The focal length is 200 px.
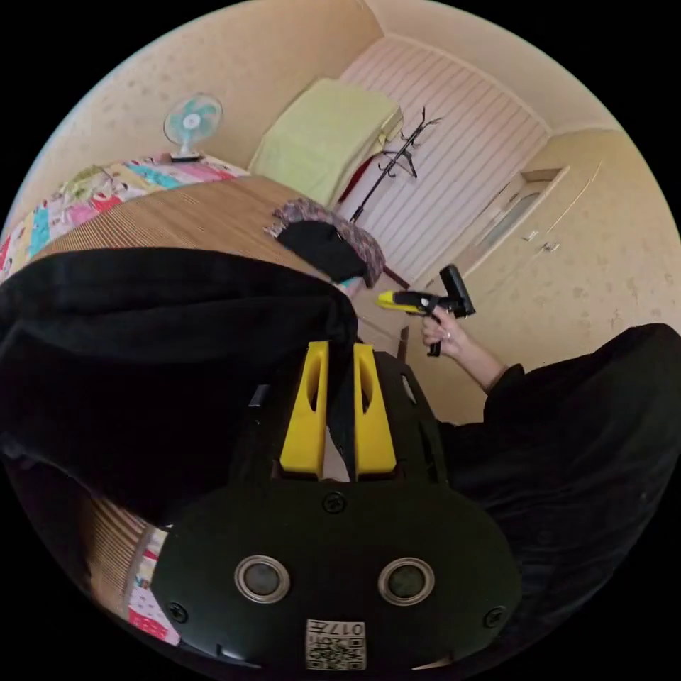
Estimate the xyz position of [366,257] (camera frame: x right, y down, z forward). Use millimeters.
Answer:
(84, -327, 685)

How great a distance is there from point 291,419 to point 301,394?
13 millimetres

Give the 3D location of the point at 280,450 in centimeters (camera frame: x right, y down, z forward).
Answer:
(-2.2, 3.6, 6.5)

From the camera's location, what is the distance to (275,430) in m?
0.071

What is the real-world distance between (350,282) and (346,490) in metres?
0.593

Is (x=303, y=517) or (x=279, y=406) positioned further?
(x=279, y=406)

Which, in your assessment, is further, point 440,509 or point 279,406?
point 279,406

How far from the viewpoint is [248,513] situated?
0.134 ft

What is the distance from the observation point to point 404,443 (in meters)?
0.068

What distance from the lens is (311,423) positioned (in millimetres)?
75

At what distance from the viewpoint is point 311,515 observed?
1.67 inches

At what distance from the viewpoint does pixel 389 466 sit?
0.200 ft

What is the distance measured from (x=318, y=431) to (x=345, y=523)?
0.035 m

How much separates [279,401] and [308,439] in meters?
0.023

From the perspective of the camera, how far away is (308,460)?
62mm

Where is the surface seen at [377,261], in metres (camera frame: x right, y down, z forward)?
(0.133, -0.340, 0.740)

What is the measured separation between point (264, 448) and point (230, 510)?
0.026 meters

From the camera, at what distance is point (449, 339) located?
0.401 metres

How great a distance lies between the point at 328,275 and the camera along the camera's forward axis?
548mm

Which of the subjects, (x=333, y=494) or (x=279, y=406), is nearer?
(x=333, y=494)
